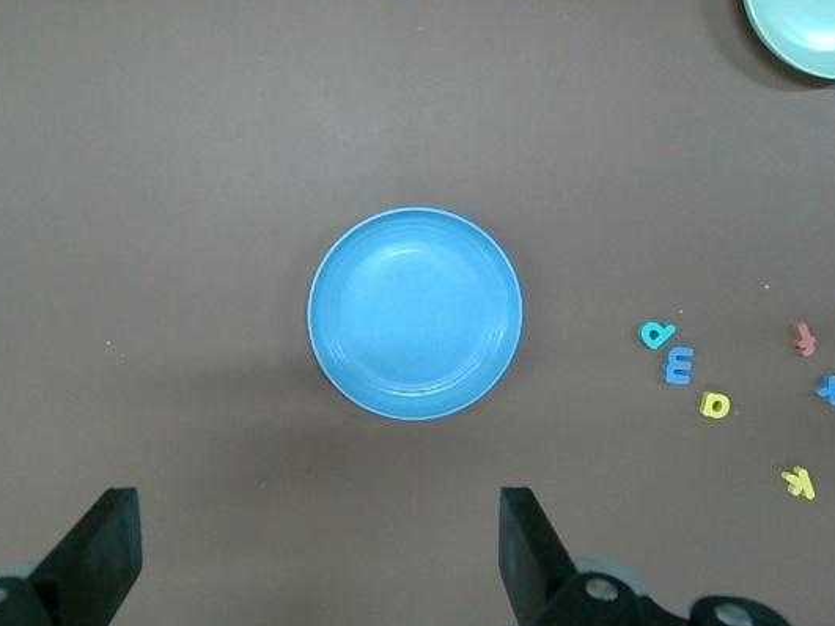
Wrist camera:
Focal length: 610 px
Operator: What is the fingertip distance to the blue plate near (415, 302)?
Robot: 42.0 centimeters
